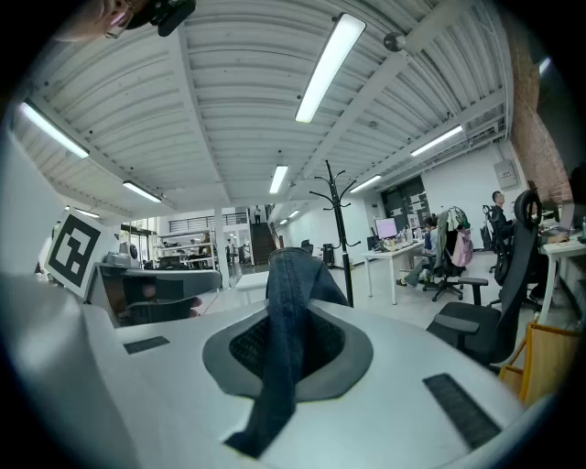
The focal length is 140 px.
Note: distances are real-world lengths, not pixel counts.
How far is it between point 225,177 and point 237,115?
177.4cm

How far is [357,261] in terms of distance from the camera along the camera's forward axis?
424.8cm

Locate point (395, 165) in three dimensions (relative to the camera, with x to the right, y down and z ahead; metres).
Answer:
(3.104, -2.040, 3.402)

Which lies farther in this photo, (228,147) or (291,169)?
(291,169)

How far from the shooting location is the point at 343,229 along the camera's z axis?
106.2 cm

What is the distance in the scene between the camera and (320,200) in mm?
4986

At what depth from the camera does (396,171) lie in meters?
3.455

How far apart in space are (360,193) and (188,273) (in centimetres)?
544.5

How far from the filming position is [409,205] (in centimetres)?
388.7

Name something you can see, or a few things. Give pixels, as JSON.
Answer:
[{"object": "cap", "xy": [281, 354]}]

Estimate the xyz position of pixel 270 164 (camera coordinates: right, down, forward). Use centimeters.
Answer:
(-50.2, -150.3, 285.4)

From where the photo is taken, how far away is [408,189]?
380.3cm

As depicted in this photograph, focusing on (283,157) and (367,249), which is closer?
(283,157)

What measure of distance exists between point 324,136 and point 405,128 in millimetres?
1647

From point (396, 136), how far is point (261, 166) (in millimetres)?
2980

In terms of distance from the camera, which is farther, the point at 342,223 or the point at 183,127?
the point at 183,127

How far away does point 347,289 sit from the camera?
1033 mm

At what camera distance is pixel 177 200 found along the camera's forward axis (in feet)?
11.508
